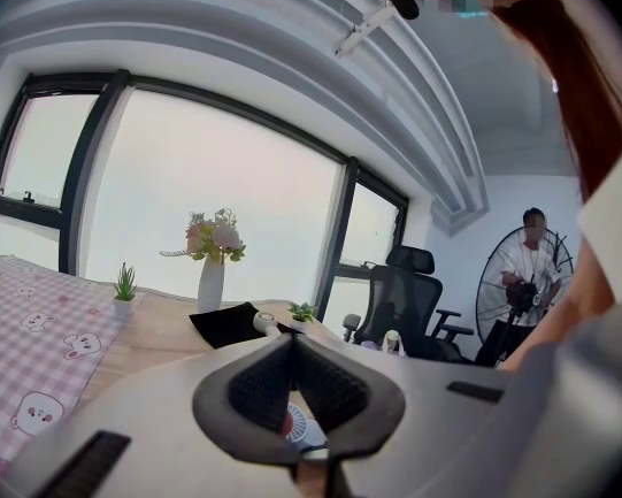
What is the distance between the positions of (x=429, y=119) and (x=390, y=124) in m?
0.285

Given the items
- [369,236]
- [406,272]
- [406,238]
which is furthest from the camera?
[406,238]

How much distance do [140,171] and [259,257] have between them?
2.872 ft

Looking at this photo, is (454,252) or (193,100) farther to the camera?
(454,252)

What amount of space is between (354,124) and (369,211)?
0.805 meters

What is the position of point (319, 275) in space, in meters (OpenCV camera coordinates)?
(0.064, 0.206, 1.342)

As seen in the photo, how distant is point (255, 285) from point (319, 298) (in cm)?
50.3

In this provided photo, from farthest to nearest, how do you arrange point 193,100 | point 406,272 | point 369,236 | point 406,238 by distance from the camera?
point 406,238, point 369,236, point 406,272, point 193,100

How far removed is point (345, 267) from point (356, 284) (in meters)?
0.288

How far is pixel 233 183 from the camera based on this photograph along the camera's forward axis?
3.085 ft

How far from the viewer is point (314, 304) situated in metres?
1.341

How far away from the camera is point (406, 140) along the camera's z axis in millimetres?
1214

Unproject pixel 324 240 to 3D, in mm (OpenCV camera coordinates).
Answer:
(108, -62, 1346)

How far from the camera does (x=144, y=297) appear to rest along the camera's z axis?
1.368 feet

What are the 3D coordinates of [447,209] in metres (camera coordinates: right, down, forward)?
(1.940, -0.547, 2.123)

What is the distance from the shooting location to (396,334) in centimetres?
105.0

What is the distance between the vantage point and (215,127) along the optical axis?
821 millimetres

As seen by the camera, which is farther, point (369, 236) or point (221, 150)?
point (369, 236)

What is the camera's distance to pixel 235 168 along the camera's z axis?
3.049ft

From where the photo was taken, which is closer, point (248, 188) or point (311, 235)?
point (248, 188)

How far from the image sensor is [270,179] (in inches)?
41.78

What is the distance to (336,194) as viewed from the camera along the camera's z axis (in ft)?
4.394

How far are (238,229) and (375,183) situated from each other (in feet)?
4.075
